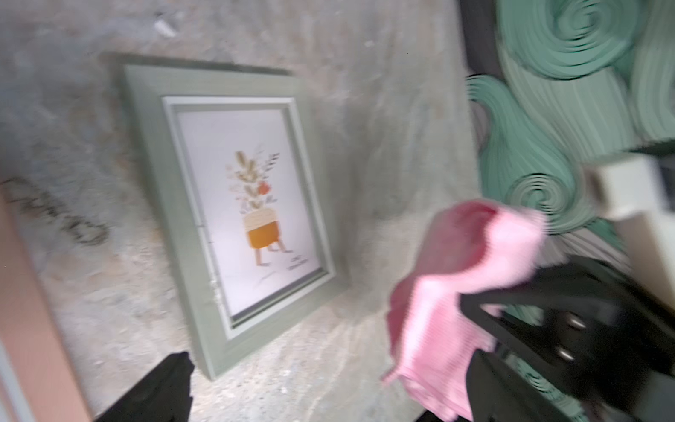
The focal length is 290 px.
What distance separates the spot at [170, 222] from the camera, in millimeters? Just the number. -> 191
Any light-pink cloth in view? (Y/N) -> Y
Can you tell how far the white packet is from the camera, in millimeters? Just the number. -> no white packet in view
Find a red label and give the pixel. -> not in view
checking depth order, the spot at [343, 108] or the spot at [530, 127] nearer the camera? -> spot at [343, 108]
